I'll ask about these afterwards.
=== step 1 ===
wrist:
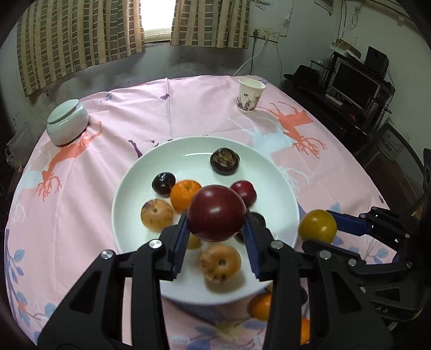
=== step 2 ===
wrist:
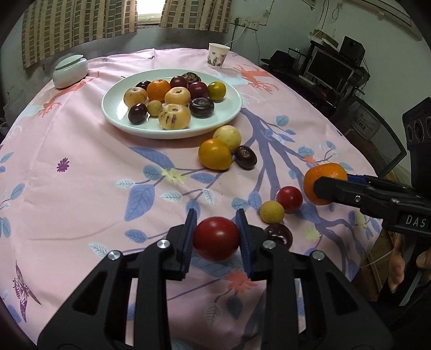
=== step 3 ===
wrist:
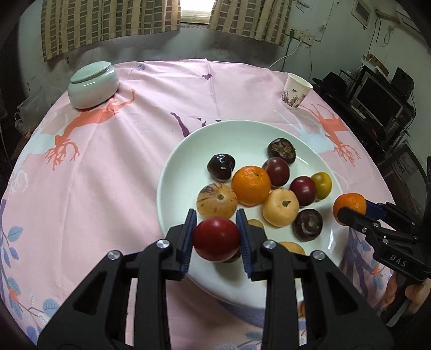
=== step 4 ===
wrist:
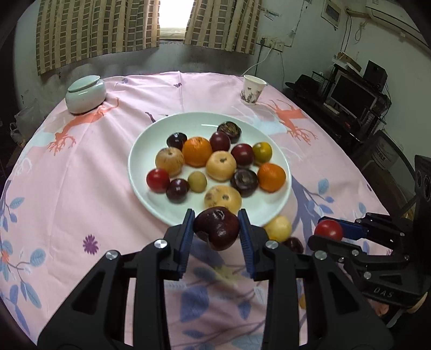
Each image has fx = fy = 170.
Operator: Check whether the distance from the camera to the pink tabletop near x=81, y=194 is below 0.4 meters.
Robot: yes
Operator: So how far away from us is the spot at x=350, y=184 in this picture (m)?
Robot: approx. 0.298 meters
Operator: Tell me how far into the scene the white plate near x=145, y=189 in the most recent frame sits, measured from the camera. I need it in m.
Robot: approx. 0.206 meters
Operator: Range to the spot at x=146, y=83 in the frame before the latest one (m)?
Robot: approx. 0.349 meters
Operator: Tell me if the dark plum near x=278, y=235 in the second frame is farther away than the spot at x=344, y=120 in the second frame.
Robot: no
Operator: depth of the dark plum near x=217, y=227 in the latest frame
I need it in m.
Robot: approx. 0.104 meters
